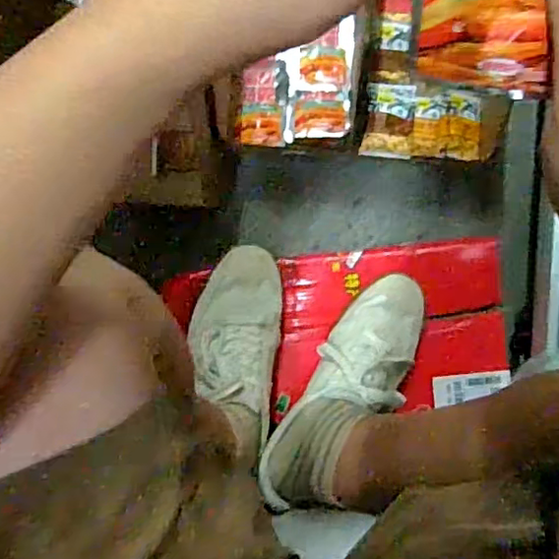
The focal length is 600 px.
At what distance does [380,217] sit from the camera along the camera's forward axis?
693 millimetres

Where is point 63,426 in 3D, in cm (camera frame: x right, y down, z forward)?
(-9.9, 6.7, 30.9)

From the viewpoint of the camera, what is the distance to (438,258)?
2.287 ft

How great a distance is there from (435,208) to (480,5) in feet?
1.601

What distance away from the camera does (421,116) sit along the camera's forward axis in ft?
2.171

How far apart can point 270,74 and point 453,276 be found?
12.45 inches

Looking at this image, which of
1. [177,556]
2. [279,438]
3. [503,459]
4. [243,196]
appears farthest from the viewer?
[243,196]

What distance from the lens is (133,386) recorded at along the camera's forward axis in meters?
0.343

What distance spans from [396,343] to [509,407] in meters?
0.253

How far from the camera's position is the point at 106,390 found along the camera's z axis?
33.1 cm

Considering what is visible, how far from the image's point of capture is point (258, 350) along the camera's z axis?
0.641 m

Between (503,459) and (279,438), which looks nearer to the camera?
(503,459)

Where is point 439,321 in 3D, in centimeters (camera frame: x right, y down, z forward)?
(19.0, 5.0, 70.6)

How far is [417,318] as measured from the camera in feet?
2.200

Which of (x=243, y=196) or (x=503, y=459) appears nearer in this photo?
(x=503, y=459)

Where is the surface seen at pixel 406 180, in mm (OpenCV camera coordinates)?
(149, -115, 683)

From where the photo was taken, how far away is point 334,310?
70.3cm

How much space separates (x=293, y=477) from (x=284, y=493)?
0.056ft

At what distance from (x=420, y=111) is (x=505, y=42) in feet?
1.502

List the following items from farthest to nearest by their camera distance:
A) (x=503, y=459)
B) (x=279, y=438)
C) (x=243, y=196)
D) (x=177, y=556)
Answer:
(x=243, y=196), (x=279, y=438), (x=503, y=459), (x=177, y=556)

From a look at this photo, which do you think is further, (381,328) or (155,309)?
(381,328)

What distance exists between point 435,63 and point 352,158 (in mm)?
451

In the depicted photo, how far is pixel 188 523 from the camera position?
361 mm
